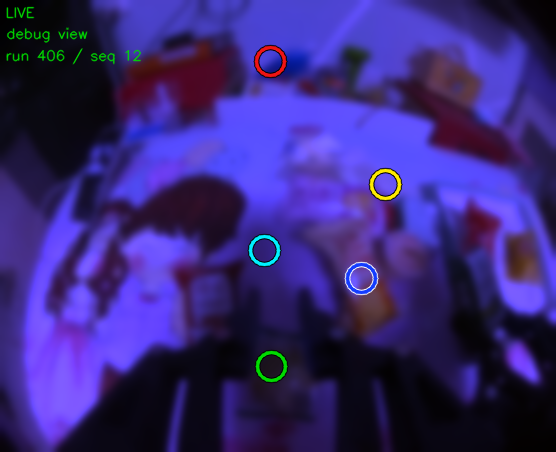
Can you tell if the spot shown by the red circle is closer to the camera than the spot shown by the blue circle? No
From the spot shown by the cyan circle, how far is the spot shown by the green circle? Roughly 10.5cm
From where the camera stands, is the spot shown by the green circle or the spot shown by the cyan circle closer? The spot shown by the green circle
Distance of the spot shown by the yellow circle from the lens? Roughly 24.5cm
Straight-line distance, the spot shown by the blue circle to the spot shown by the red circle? Roughly 62.0cm
